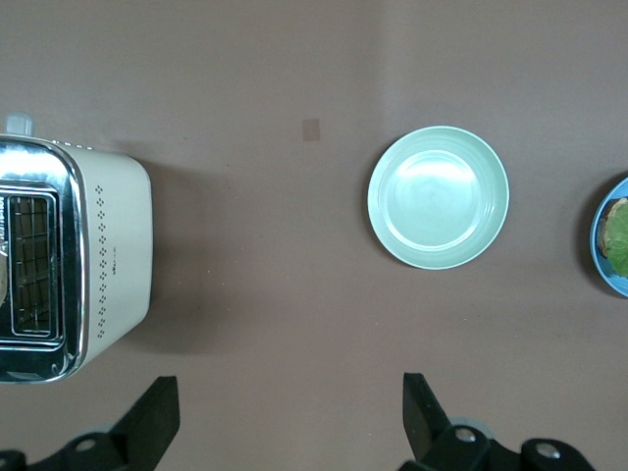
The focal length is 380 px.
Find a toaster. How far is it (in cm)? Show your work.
Location: (77, 206)
Opposite edges: (76, 145), (76, 371)
Apparent size = 371 − 145 = 226 px
Physical size ≈ 23.3 cm
Depth = focal length × physical size / apparent size = 380 × 23.3 / 226 = 39.2 cm
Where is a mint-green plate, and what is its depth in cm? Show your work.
Location: (439, 182)
Opposite edges: (369, 215), (506, 180)
Apparent size = √((506 − 369)² + (215 − 180)²) = 141 px
Physical size ≈ 19.7 cm
Depth = focal length × physical size / apparent size = 380 × 19.7 / 141 = 53.1 cm
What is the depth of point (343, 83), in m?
0.53
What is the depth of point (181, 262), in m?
0.55
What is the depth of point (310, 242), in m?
0.55
